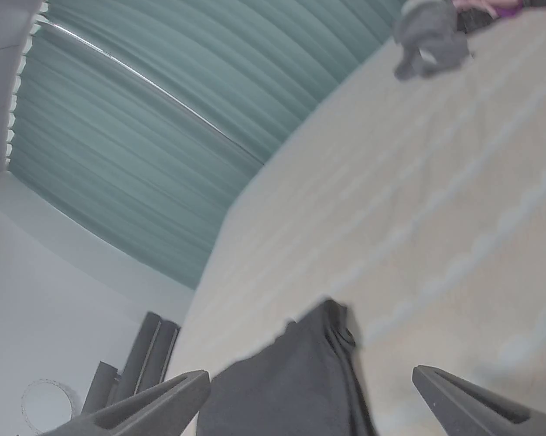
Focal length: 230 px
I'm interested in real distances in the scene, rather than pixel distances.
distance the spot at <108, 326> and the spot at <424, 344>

The segment joining the spot at <108, 326> and the spot at <424, 344> has a length of 8.7 feet.

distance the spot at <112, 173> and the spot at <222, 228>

The segment joining the spot at <112, 173> and the spot at <222, 228> has a length of 4.2 feet.

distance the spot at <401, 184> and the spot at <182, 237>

The segment joining the spot at <401, 184> and the spot at <182, 237> has a length of 7.2 feet.

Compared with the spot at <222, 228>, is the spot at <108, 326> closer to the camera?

No.

